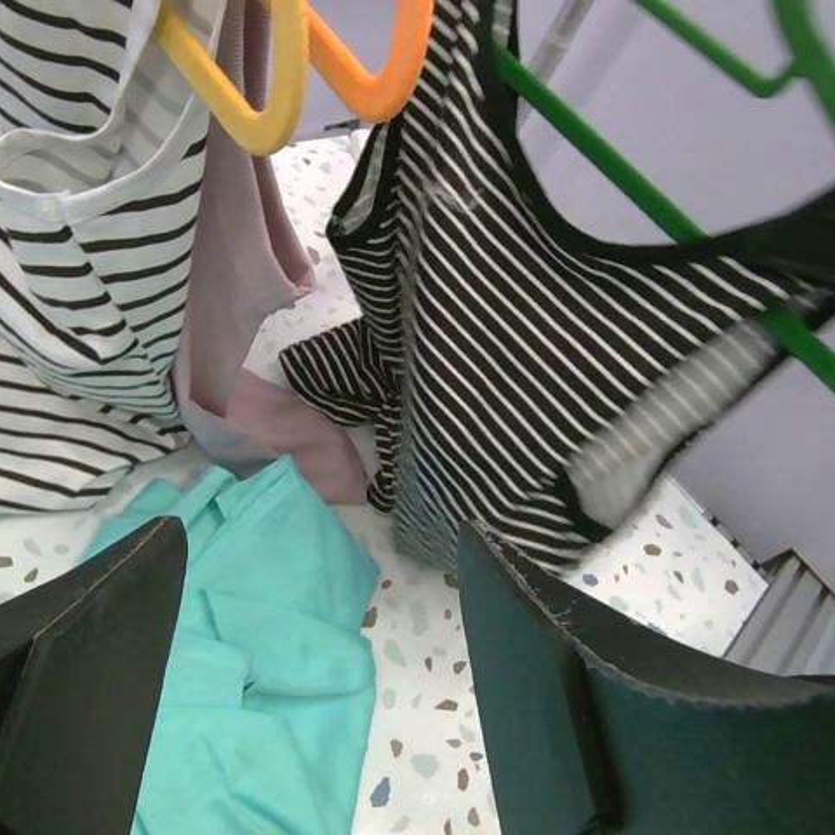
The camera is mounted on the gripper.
Estimate the distance from the fingertips to the teal cloth at <267, 700>. Measure in cm. No need to be exact. Answer: 31 centimetres
